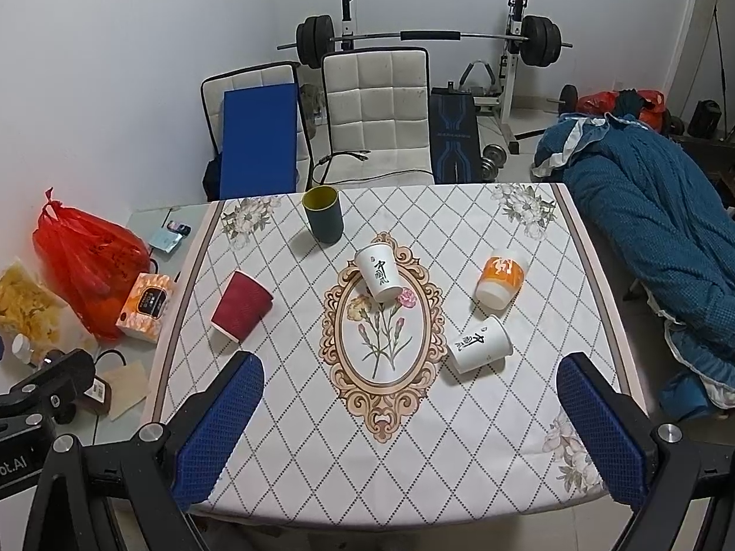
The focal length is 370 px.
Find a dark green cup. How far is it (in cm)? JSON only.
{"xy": [321, 201], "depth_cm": 69.5}
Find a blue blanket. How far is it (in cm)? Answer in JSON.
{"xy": [658, 177], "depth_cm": 135.9}
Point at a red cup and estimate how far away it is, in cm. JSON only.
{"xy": [246, 302], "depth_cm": 58.3}
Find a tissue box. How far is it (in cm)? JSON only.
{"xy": [142, 313], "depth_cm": 56.5}
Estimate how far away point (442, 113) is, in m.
2.029
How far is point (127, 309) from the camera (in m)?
0.568
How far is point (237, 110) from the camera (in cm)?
118.4
